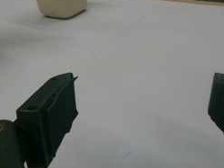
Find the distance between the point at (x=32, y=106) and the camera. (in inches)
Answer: Roughly 2.7 inches from the viewpoint.
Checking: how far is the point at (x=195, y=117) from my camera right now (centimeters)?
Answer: Estimated at 16.7 centimeters.
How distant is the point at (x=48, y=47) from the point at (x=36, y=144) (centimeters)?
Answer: It's about 25.1 centimeters.
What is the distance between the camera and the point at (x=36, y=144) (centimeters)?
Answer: Estimated at 6.9 centimeters.
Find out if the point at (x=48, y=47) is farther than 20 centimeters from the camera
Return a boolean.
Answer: True
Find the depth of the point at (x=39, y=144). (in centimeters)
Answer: It's about 6.9 centimeters away.
